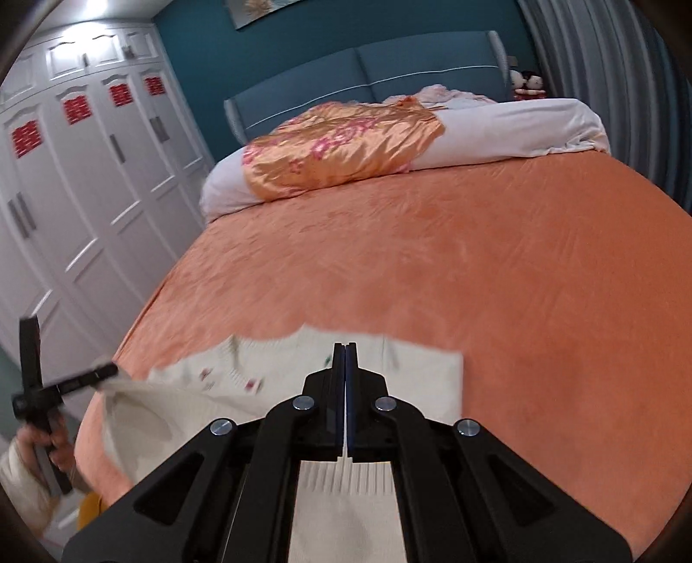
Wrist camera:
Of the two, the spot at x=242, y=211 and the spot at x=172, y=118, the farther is the spot at x=172, y=118.
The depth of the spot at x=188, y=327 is 0.525 meters.
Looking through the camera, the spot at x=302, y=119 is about 1.112 meters away.
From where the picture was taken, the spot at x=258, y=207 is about 1.006 meters away.
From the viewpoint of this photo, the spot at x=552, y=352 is 0.232 meters away.
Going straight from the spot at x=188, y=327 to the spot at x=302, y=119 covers 1.077 meters.
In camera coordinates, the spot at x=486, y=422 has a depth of 0.212 meters.
